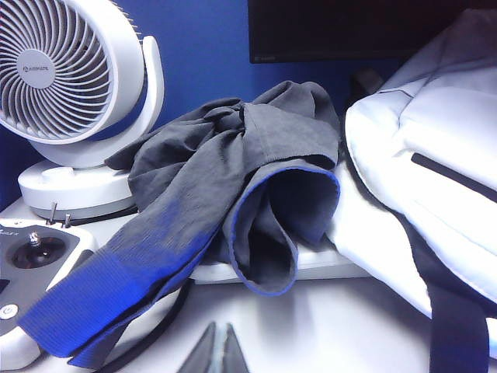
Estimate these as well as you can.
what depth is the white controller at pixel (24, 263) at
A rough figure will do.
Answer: 32 centimetres
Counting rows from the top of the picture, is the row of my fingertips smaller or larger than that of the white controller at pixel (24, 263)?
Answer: larger
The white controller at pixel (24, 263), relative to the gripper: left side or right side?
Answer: left
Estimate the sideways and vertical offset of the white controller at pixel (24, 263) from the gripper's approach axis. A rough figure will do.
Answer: left 20 centimetres and down 14 centimetres
